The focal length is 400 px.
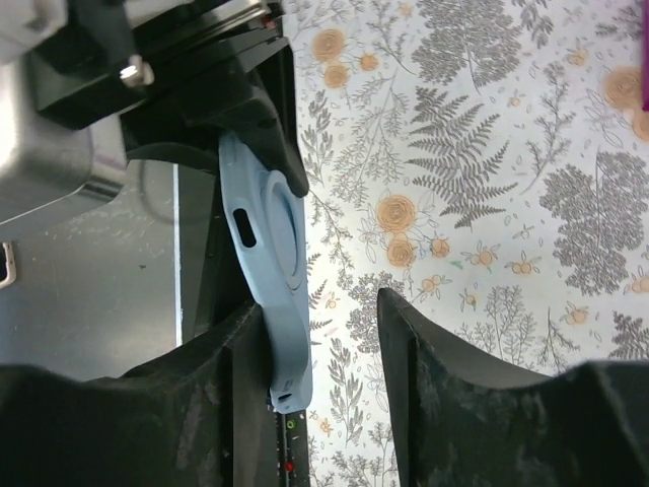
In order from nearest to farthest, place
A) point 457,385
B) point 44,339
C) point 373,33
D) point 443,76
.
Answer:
point 457,385
point 443,76
point 373,33
point 44,339

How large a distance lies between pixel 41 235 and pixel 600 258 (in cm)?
69.5

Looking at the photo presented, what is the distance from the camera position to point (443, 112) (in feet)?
1.338

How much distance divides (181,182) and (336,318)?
0.855 feet

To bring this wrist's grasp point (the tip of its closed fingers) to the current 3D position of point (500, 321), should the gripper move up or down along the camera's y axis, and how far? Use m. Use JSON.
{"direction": "down", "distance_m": 0.050}

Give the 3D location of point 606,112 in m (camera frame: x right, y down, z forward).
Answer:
(0.256, -0.125, 0.361)

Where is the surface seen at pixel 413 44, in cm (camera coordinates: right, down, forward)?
(9.1, -21.9, 42.5)

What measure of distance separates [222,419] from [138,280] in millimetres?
478

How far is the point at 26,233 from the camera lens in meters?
0.090

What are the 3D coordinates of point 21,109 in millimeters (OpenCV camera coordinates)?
(-51, -23, 65)

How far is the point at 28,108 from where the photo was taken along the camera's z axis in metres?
0.066

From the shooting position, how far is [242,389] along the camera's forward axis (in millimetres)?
97

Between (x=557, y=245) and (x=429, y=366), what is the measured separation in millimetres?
346

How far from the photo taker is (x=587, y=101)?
0.367 meters

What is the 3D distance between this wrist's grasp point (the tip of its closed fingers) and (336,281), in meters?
0.277

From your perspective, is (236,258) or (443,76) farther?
(443,76)

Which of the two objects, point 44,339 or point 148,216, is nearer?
point 148,216

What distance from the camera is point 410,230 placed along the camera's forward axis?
1.335ft

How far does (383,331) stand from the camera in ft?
0.451

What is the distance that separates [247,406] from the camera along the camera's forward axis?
10.3 centimetres

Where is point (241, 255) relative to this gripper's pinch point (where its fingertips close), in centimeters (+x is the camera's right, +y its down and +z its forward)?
(-2.8, -1.7, -1.2)

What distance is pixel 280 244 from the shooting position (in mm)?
161

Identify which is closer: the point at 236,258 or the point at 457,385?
the point at 457,385

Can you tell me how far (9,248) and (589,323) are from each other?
2.428 ft

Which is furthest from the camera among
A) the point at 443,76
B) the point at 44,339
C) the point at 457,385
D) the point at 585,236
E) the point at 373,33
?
the point at 44,339

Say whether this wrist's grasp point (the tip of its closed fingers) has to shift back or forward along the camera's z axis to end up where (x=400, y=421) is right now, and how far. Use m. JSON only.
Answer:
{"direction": "back", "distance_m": 0.042}

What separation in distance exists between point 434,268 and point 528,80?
0.205 m
